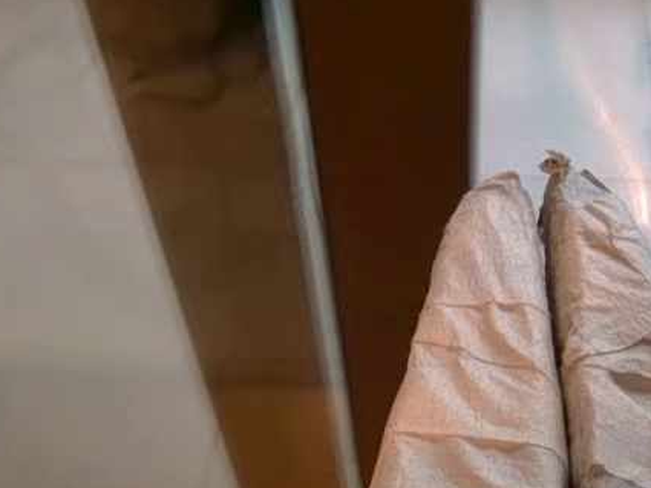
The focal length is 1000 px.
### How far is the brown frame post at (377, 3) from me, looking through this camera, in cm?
around 40.2 cm

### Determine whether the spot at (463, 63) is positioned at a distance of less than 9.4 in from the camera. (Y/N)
N

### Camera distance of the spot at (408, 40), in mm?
around 411 mm

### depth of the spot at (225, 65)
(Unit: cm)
around 48.5 cm

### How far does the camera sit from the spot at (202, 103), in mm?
around 508 mm

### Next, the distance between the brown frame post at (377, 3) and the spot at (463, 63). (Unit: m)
around 0.044 m

